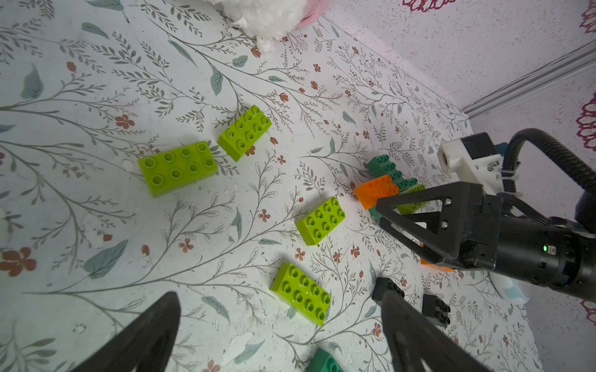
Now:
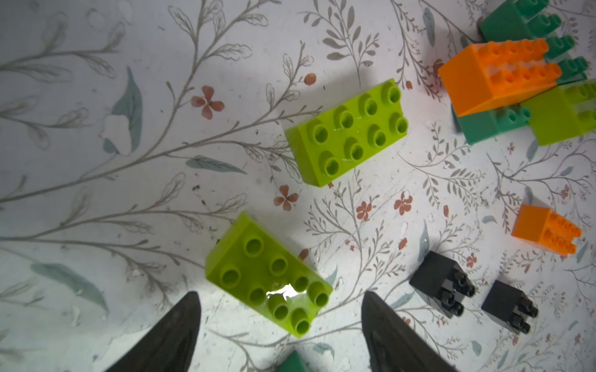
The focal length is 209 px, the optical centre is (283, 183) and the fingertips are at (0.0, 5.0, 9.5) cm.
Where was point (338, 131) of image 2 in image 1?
[318, 220]
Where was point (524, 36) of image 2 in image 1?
[383, 172]
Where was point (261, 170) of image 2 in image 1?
[287, 242]
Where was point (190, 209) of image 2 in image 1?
[261, 264]
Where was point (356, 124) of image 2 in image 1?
[324, 216]
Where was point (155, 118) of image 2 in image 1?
[246, 225]
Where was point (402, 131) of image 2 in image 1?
[343, 216]
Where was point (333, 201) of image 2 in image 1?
[321, 253]
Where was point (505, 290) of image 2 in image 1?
[429, 298]
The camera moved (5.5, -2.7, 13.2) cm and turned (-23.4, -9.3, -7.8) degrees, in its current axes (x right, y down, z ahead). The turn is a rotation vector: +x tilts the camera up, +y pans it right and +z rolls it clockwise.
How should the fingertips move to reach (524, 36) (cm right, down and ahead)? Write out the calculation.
Same point in image 1: (383, 172)
Lens distortion: small
Without the rotation = (383, 172) rotated by (23.4, 9.3, 7.8) degrees = (450, 93)
Shift in x = 450 - 524 = -74 px
Pixels from centre = 450 - 283 = 167 px
Depth = (focal length * move right - pixels from centre * move ahead) / shift = (209 * 5.5 - 167 * 13.2) / (-74) = (1149.5 - 2204.4) / (-74) = -1054.9 / (-74) = 14.3 cm
Right of the camera ≈ 16.6 cm
Down from the camera ≈ -9.5 cm
From the fingertips = (right, down, depth) - fingertips = (16.6, -9.5, 14.3) - (0.0, 5.0, 9.5) = (16.6, -14.5, 4.8) cm
Between the fingers? no
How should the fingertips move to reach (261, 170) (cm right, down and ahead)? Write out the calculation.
Same point in image 1: (287, 242)
Lens distortion: small
Without the rotation = (287, 242) rotated by (23.4, 9.3, 7.8) degrees = (319, 158)
Shift in x = 319 - 261 = 58 px
Pixels from centre = 319 - 283 = 36 px
Depth = (focal length * move right - pixels from centre * move ahead) / shift = (209 * 5.5 - 36 * 13.2) / 58 = (1149.5 - 475.2) / 58 = 674.3 / 58 = 11.6 cm
Right of the camera = (x - centre x) * depth / focal length = (261 - 283) * 11.6 / 209 = -1.2 cm
Down from the camera = (y - centre y) * depth / focal length = (170 - 183) * 11.6 / 209 = -0.7 cm
From the fingertips = (right, down, depth) - fingertips = (-1.2, -0.7, 11.6) - (0.0, 5.0, 9.5) = (-1.2, -5.7, 2.1) cm
Between the fingers? no
